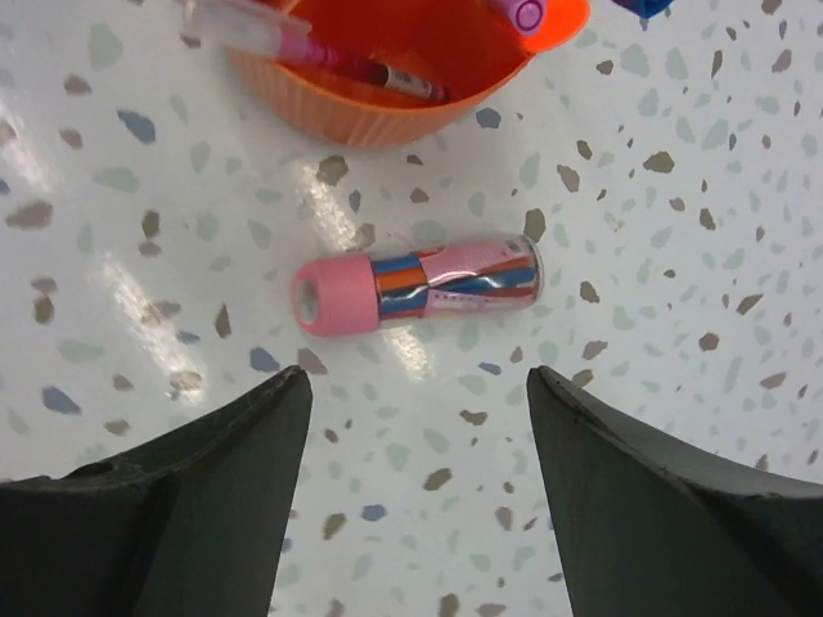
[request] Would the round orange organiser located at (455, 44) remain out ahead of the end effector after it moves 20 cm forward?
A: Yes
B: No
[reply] B
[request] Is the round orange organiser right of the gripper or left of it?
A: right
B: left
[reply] A
